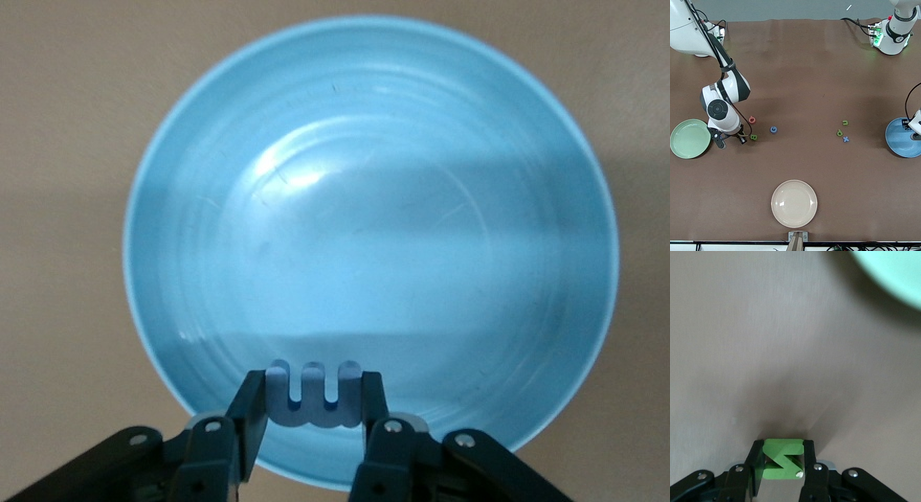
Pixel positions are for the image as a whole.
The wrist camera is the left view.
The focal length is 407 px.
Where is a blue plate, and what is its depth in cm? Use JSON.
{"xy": [211, 157], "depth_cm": 17.6}
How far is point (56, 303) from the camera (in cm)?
21.2
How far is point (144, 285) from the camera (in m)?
0.18
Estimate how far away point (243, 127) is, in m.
0.17
